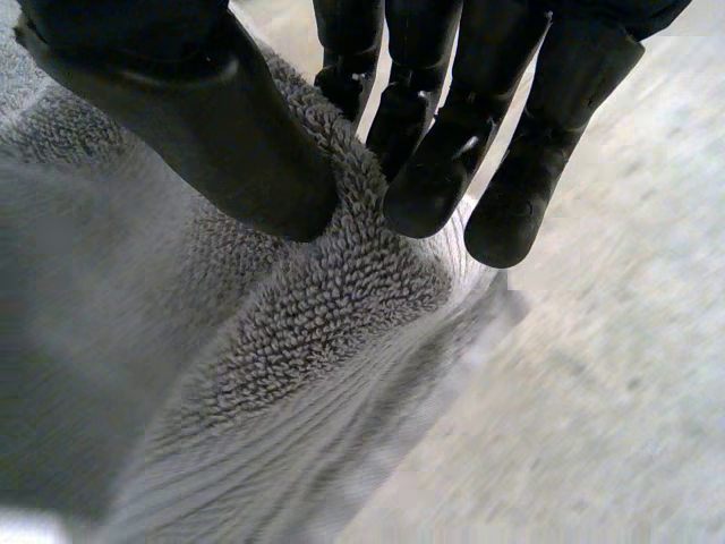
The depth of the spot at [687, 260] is 577 mm.
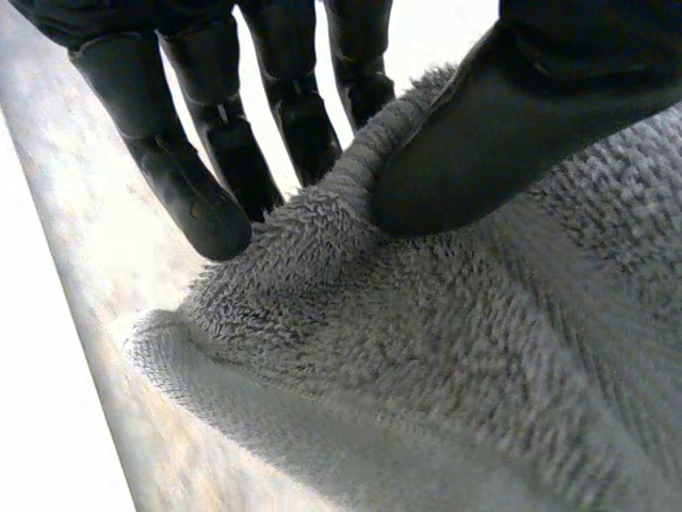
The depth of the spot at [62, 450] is 514 mm.
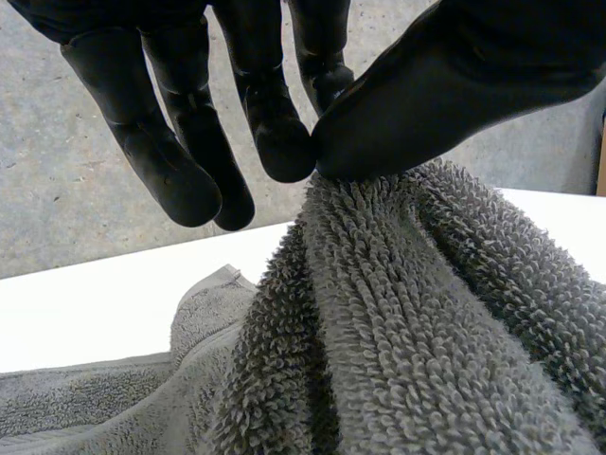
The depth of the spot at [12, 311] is 395 mm.
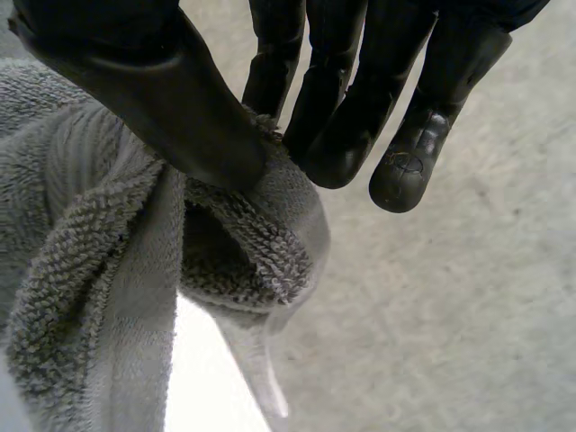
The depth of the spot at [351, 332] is 665 mm.
